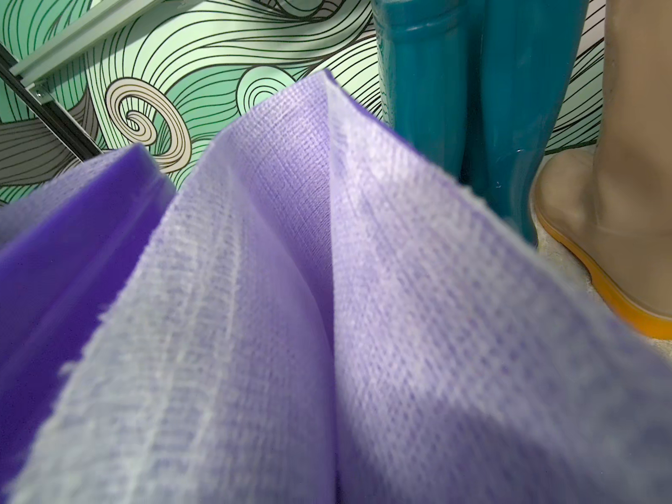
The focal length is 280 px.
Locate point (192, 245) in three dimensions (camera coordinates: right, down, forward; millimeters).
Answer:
(-33, -1, 66)

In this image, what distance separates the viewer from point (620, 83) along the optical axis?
0.594ft

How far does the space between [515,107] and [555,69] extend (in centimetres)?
2.8

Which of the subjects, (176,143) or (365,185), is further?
(176,143)

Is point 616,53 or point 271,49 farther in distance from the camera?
point 271,49

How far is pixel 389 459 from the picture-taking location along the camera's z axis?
0.052 meters

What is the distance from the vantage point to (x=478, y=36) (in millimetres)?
184

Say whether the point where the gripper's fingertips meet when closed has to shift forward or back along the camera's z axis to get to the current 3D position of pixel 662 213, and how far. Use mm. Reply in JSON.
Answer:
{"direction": "forward", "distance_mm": 78}

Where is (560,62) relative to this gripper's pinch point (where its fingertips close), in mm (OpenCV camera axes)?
(141, -164, 82)

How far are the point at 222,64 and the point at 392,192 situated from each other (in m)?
0.566

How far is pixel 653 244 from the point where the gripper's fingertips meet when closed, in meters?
0.241

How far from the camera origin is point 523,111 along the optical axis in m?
0.196

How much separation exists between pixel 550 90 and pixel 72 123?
85.4 centimetres

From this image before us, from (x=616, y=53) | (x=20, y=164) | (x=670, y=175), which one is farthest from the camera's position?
(x=20, y=164)

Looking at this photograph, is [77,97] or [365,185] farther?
[77,97]

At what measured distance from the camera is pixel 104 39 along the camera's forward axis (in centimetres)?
50.5

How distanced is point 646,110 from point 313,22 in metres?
0.426

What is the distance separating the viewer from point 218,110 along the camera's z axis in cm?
55.6

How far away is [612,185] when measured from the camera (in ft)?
0.677

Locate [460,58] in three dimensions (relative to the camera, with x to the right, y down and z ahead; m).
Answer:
(0.076, -0.110, 0.170)

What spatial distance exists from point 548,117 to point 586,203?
118 mm

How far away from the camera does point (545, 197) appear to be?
33.3 cm

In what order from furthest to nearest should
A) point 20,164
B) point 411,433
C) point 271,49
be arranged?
point 20,164 > point 271,49 > point 411,433

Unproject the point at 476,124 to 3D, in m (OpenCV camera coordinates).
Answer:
(0.111, -0.094, 0.220)

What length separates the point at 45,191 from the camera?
94mm

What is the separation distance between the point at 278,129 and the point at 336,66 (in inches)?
17.42

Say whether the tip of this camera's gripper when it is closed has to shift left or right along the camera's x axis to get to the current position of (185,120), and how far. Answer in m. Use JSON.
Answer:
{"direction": "left", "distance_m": 0.311}
